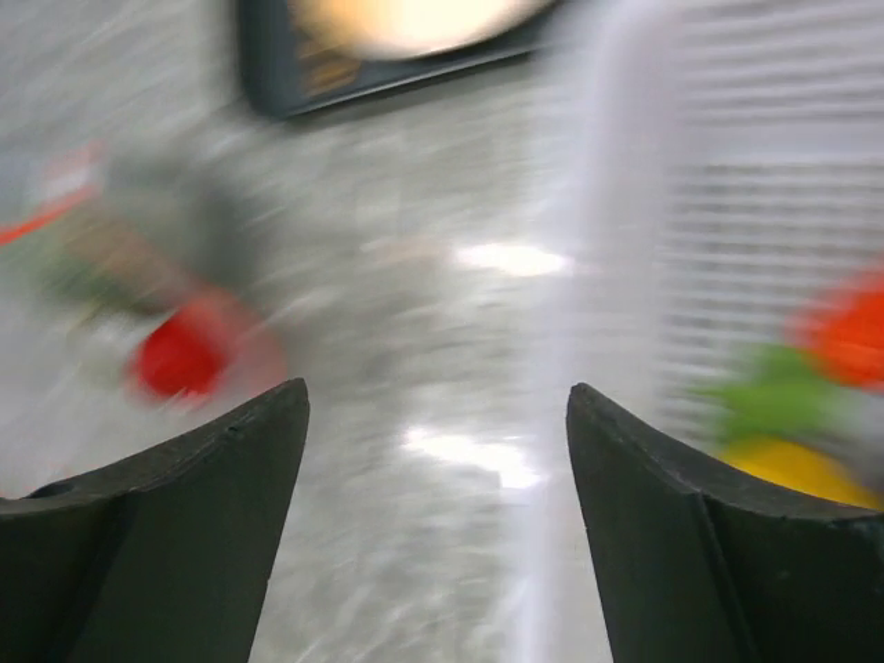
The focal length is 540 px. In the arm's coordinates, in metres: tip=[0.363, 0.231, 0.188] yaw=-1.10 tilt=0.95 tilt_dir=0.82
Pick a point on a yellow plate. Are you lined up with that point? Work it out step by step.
Yellow plate: at (778, 462)
Where the gripper would land if it went straight down: (579, 361)
Gap right in the picture ≈ 0.094 m
Gap up in the picture ≈ -0.039 m
Picture right, in the arm's axes = (cos(yaw), sin(yaw)) = (cos(-1.10), sin(-1.10)) = (0.454, -0.891)
Picture up, in the arm's axes = (-sin(yaw), cos(yaw)) = (0.891, 0.454)
Move = gap right × picture right + gap up × picture up = 0.094 × (0.454, -0.891) + (-0.039) × (0.891, 0.454) = (0.008, -0.101) m
Target = tip + move = (0.363, 0.231) + (0.008, -0.101) = (0.371, 0.130) m
Distance to move = √(0.008² + (-0.101)²) = 0.101 m
Lined up (within 0.02 m)? 0.101 ≥ 0.02, so no
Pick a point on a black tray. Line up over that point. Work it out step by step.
Black tray: at (293, 76)
Where the gripper would land if it went straight down: (579, 361)
Gap right in the picture ≈ -0.195 m
Gap up in the picture ≈ 0.195 m
Picture right, in the arm's axes = (cos(yaw), sin(yaw)) = (cos(-1.10), sin(-1.10)) = (0.454, -0.891)
Picture up, in the arm's axes = (-sin(yaw), cos(yaw)) = (0.891, 0.454)
Move = gap right × picture right + gap up × picture up = -0.195 × (0.454, -0.891) + 0.195 × (0.891, 0.454) = (0.085, 0.262) m
Target = tip + move = (0.363, 0.231) + (0.085, 0.262) = (0.448, 0.493) m
Distance to move = √(0.085² + 0.262²) = 0.275 m
Lined up before moving (within 0.02 m)? 0.275 ≥ 0.02, so no
